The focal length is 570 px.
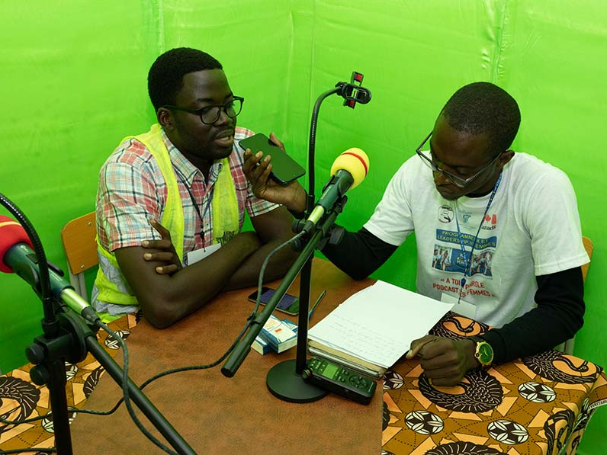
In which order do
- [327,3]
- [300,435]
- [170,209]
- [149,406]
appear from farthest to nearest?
[327,3]
[170,209]
[300,435]
[149,406]

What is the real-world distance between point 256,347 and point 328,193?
54 centimetres

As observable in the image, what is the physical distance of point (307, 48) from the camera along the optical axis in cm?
293

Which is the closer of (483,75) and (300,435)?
(300,435)

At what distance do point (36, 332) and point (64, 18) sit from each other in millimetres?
1278

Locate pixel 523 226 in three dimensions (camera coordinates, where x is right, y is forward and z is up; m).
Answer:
(0.72, 1.86, 0.00)

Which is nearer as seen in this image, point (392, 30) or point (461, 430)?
point (461, 430)

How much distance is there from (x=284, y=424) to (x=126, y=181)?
95 centimetres

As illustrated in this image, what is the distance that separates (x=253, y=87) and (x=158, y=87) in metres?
0.93

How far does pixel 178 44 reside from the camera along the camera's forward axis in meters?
2.51

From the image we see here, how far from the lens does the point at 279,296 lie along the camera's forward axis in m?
1.00

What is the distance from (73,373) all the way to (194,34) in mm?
1676

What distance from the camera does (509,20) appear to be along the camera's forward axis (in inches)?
86.8

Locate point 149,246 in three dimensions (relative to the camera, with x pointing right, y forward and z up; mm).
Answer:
(-465, 1712, -57)

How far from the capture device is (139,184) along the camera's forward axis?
1831 mm

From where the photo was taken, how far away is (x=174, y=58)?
6.58 feet

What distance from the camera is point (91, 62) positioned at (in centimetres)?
224

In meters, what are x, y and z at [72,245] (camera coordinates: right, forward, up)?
(-0.90, 2.20, -0.07)

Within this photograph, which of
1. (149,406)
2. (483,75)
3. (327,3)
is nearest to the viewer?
(149,406)

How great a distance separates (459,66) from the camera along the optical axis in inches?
93.1

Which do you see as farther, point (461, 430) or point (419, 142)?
point (419, 142)

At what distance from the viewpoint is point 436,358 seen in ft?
4.73

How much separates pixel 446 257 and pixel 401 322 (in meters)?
0.45
